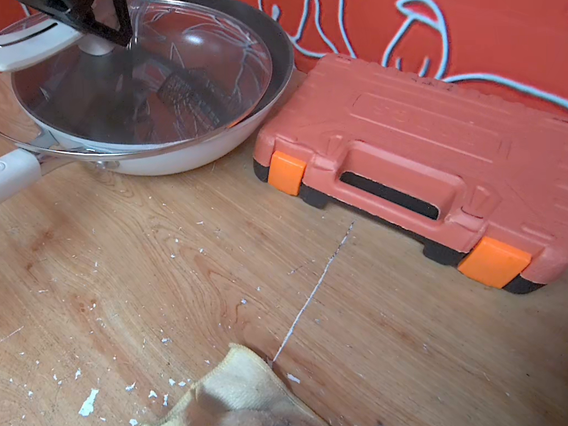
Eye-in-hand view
[request] Depth of pixel (461,221) from the viewer? Answer in inches. Answer in a sentence.
[reply] Pixel (461,221) is at a depth of 13.9 inches.
[request] Depth of pixel (219,385) from the viewer? Answer in inches. Answer in a sentence.
[reply] Pixel (219,385) is at a depth of 10.6 inches.
[request] Depth of pixel (105,353) from the viewer? Answer in inches. Answer in a sentence.
[reply] Pixel (105,353) is at a depth of 10.6 inches.
[request] Depth of pixel (562,407) from the viewer? Answer in inches. Answer in a sentence.
[reply] Pixel (562,407) is at a depth of 12.7 inches.
[request] Depth of pixel (347,93) from the viewer? Answer in inches. Answer in a sentence.
[reply] Pixel (347,93) is at a depth of 17.7 inches.
